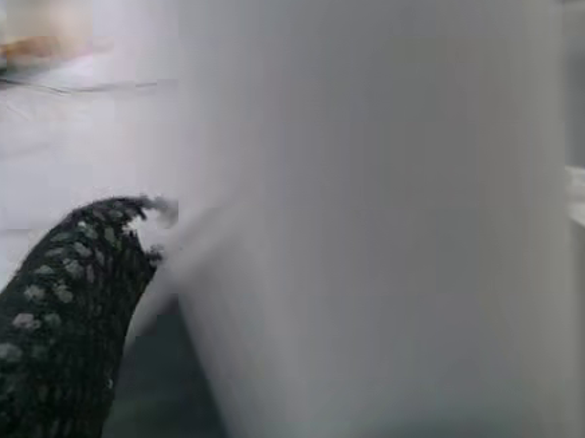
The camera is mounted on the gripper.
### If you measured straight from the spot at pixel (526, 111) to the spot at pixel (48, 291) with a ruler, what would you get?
65 mm

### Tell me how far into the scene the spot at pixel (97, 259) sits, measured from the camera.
77 mm

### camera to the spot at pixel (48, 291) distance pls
70 mm

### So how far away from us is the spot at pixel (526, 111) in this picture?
67 mm

